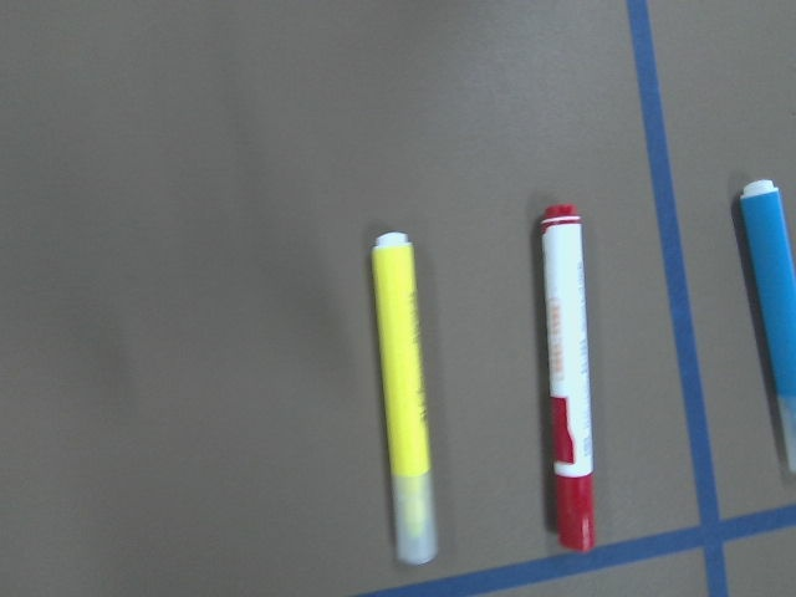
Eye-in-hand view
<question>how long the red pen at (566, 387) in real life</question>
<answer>~14.2 cm</answer>
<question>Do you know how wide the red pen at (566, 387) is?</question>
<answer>~1.6 cm</answer>
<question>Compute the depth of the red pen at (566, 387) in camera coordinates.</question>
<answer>~23.3 cm</answer>
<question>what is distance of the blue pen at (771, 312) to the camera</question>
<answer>~24.7 cm</answer>
